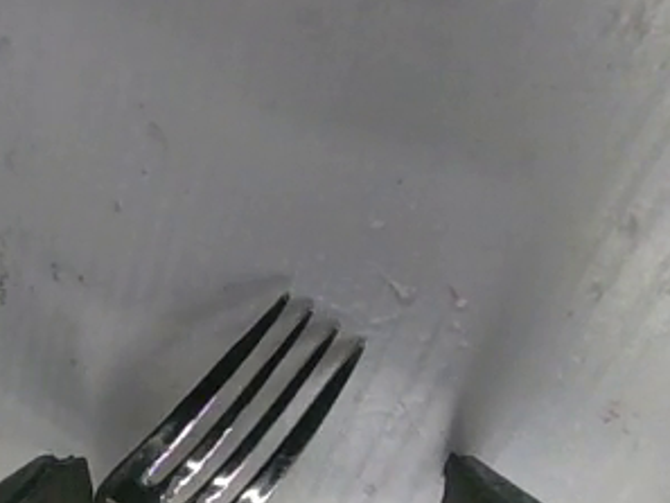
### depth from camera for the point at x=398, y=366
13.9 centimeters

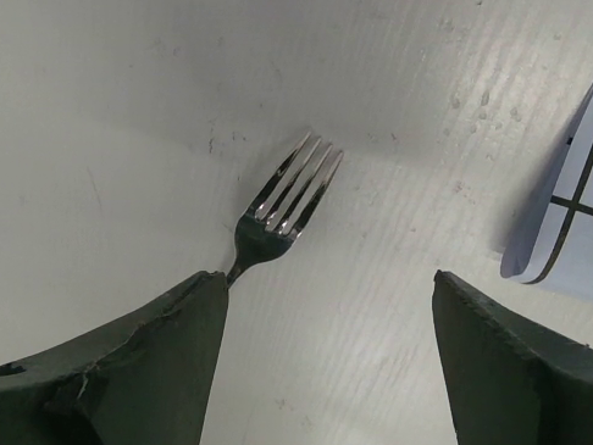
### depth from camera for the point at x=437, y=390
23.4 centimeters

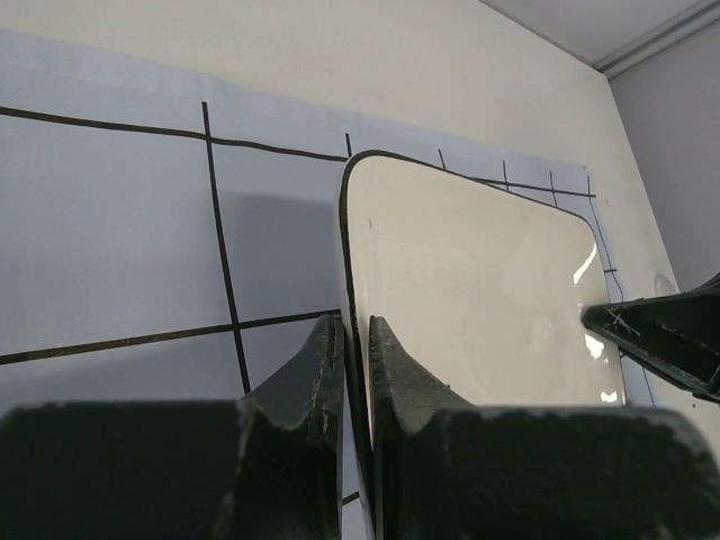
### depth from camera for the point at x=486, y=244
23.5 centimeters

